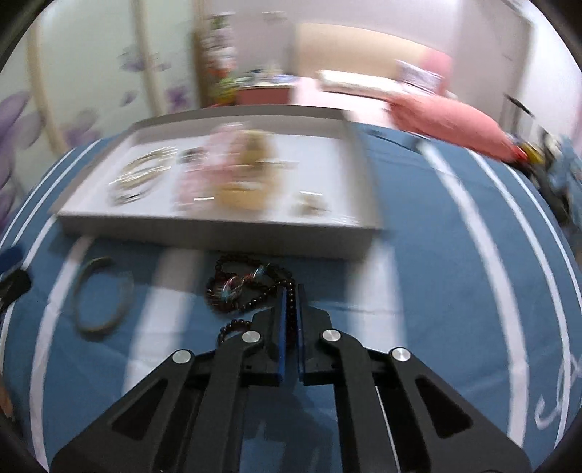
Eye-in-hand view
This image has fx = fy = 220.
Estimate depth: pixel (395, 142).
Answer:
Approximately 270 millimeters
Which object lies further away from the lens, pixel (236, 234) or pixel (216, 209)?
Answer:
Pixel (216, 209)
Does the camera see pixel (417, 216) at a greater distance than pixel (336, 265)? (yes/no)
Answer:
Yes
is pixel (436, 312) further away than 90 millimeters from cam
(yes/no)
Answer:
Yes
Depth of pixel (132, 315) from the viewer?
Answer:
Approximately 118 millimeters
So how far is pixel (436, 312) from pixel (132, 315)?
Answer:
Approximately 204 millimeters
Could you work out the distance between pixel (417, 216) and pixel (395, 142)?
Answer:
Approximately 150 millimeters
